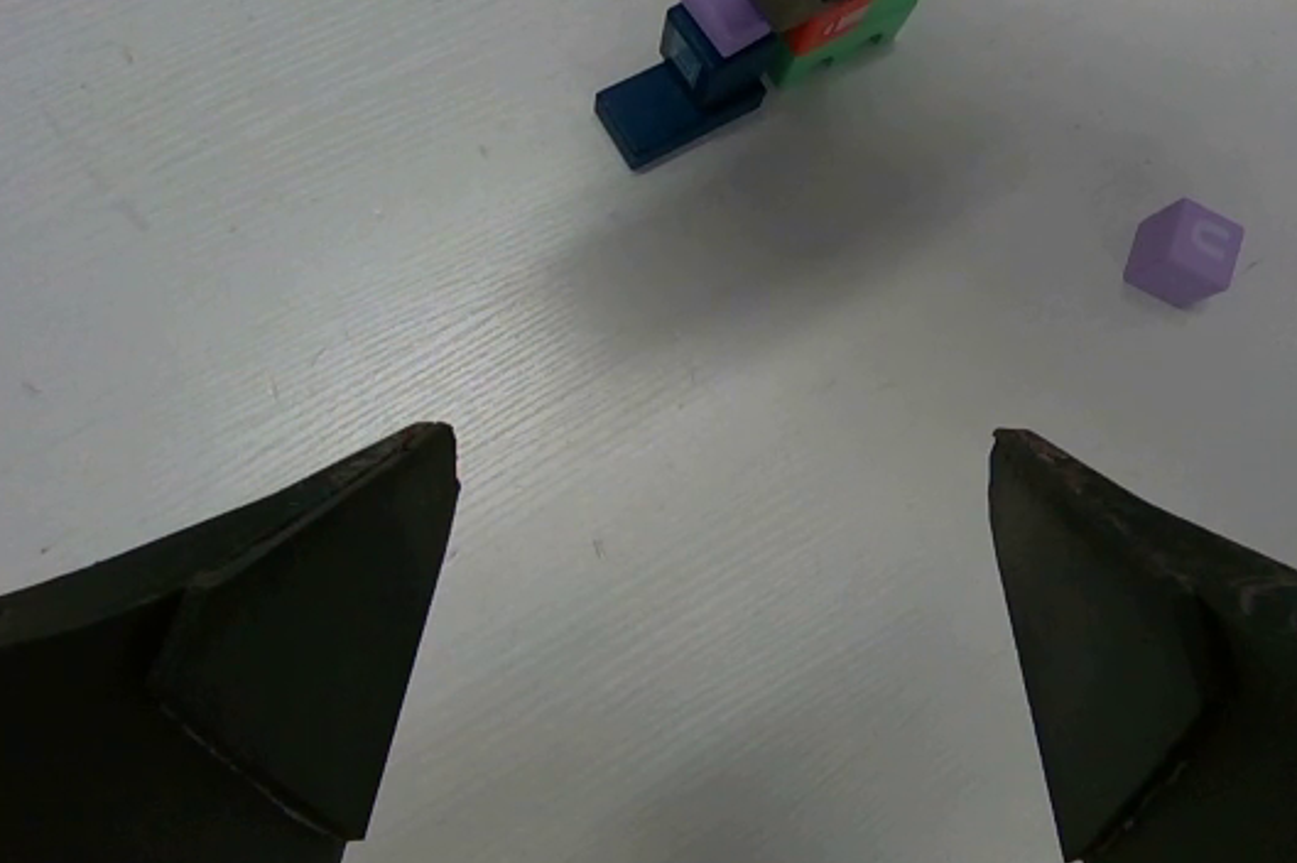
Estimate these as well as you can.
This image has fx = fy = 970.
Q1. From the camera's view, which side of the blue block at pixel (648, 111) should you push, right or left, to slide it away from the lilac block at pixel (1187, 246)? Format: JSON
A1. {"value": "right"}

Q2. Working up from the photo's lower edge, would the lilac block at pixel (1187, 246) be met sooner than the green block at pixel (893, 6)? Format: JSON
A2. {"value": "yes"}

Q3. Reading the objects left to right like words in a sentence, does the blue block at pixel (648, 111) come after or before the lilac block at pixel (1187, 246)? Format: JSON
A3. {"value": "before"}

Q4. Suppose the image is mirrored top-to-bottom; is the green block at pixel (893, 6) then positioned lower in it than the lilac block at pixel (1187, 246)? Format: JSON
A4. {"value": "yes"}

